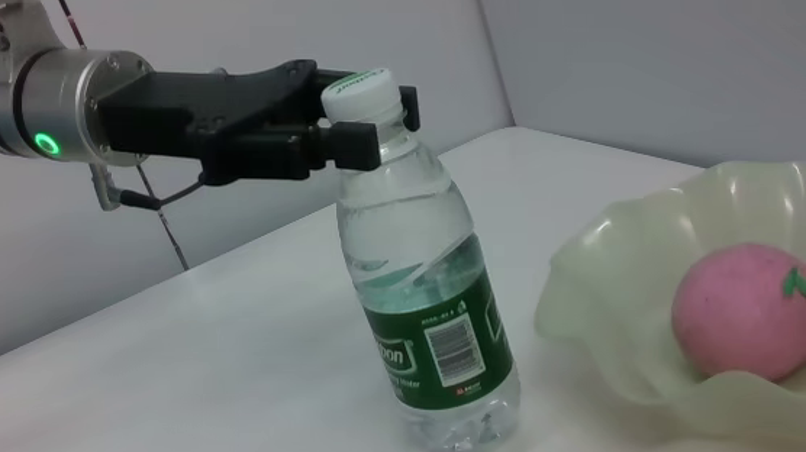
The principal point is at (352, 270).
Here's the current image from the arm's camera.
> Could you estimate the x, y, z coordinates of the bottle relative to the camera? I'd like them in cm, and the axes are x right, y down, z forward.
(2.5, -1.0, 37.1)
